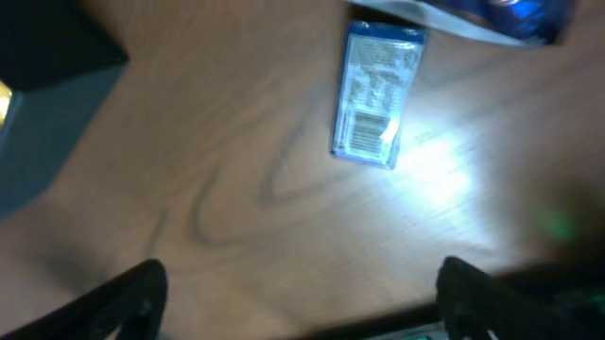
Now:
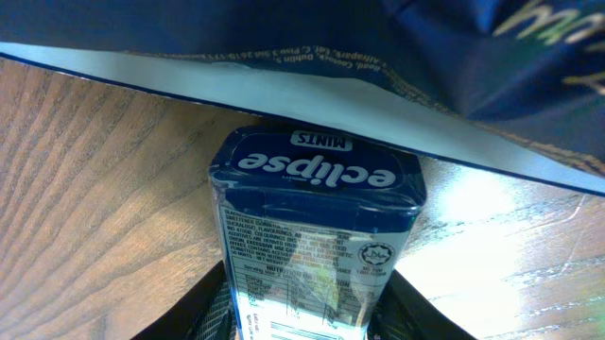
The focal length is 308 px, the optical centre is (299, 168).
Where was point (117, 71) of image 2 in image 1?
out of view
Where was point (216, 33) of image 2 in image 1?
out of view
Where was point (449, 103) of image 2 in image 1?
out of view
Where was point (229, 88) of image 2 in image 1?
out of view
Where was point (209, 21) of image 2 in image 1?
out of view
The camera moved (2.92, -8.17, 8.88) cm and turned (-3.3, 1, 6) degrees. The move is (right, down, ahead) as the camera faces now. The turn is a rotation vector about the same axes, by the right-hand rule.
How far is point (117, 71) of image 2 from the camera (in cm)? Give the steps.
In image 1: out of view, so can't triangulate
Estimated depth ≈ 5.4 cm
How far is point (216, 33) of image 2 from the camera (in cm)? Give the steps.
In image 1: out of view, so can't triangulate
Estimated depth ≈ 4.1 cm
